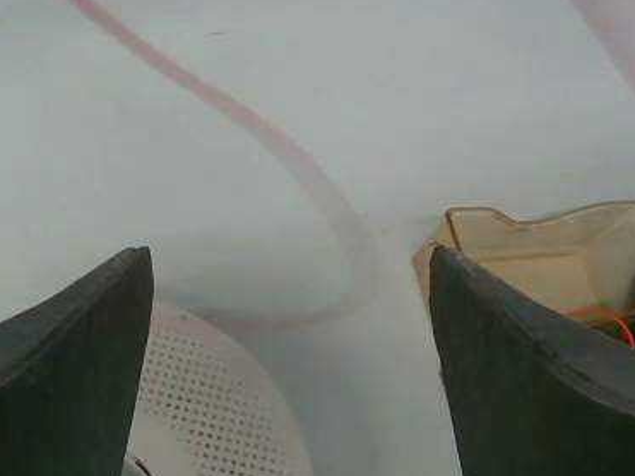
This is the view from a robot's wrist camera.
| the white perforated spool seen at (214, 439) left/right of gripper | left |
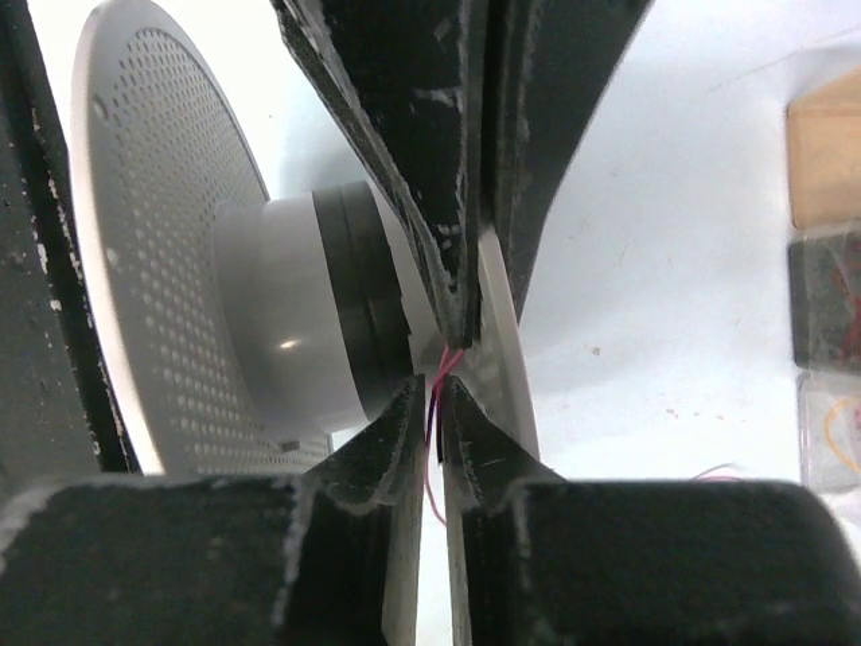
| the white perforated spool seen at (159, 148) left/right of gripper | left |
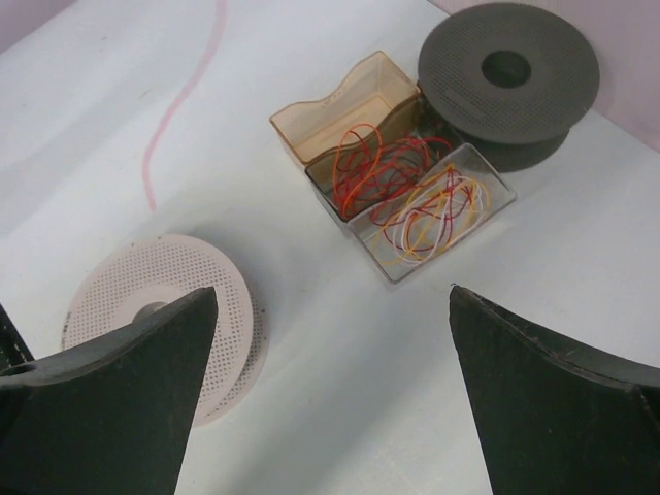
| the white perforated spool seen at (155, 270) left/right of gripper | left |
